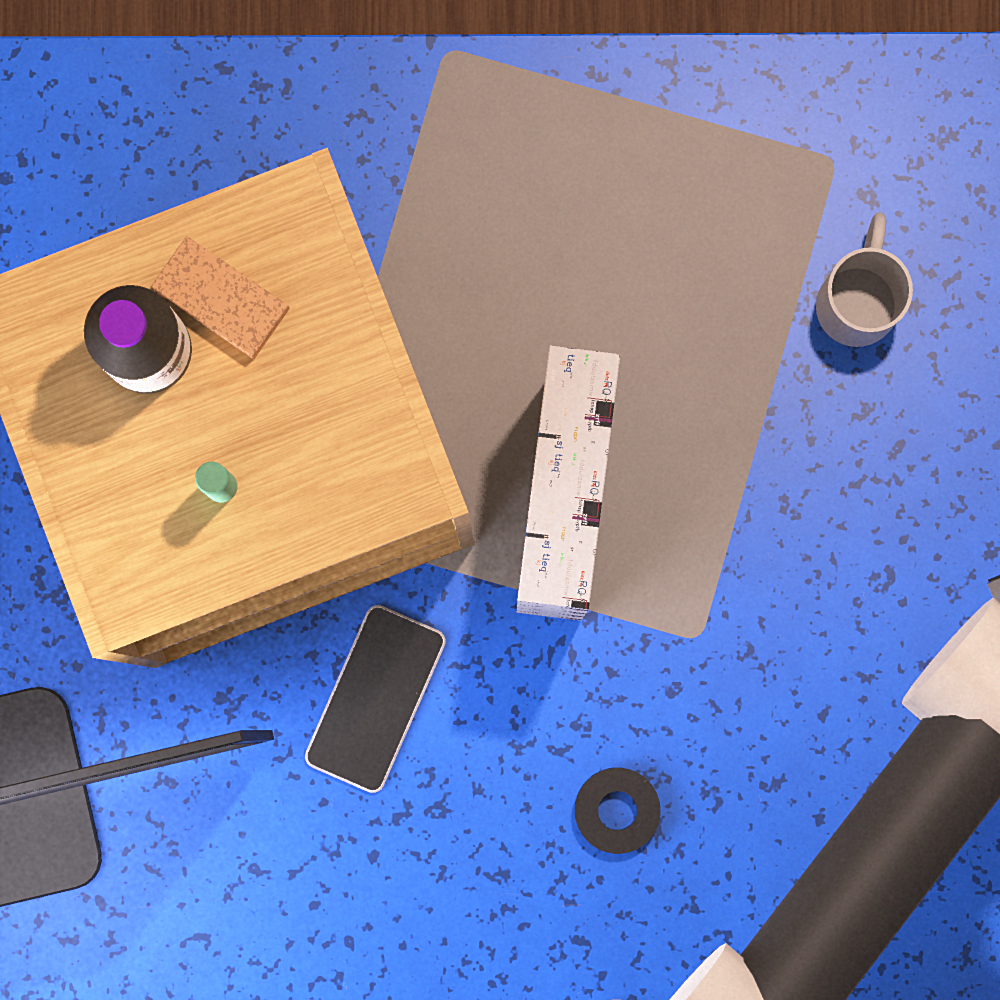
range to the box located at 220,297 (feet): 8.2
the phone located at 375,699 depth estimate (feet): 9.6
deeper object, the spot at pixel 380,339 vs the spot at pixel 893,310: spot at pixel 893,310
